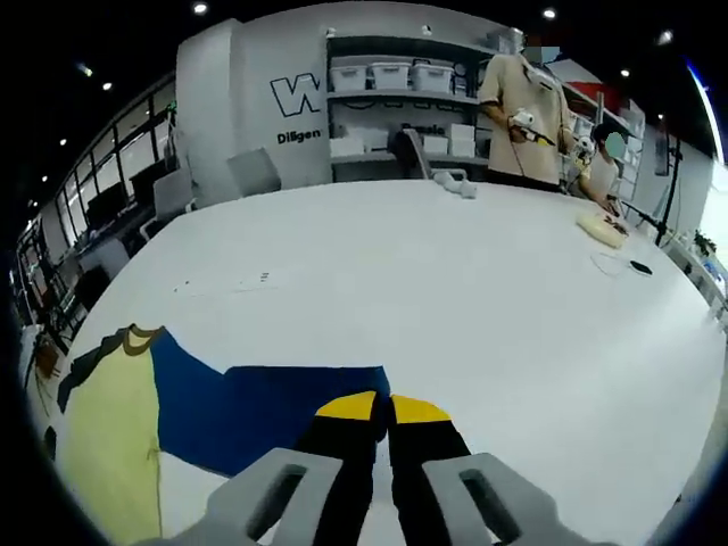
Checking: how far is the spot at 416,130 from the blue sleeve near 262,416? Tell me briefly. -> About 2.640 metres.
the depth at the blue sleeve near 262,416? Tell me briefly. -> Roughly 0.169 metres.
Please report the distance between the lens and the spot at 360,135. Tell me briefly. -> Its depth is about 1.795 metres.
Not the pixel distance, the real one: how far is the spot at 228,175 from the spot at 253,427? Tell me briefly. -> Somewhere around 2.463 metres.
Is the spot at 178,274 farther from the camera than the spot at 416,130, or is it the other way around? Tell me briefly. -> I think the spot at 416,130.
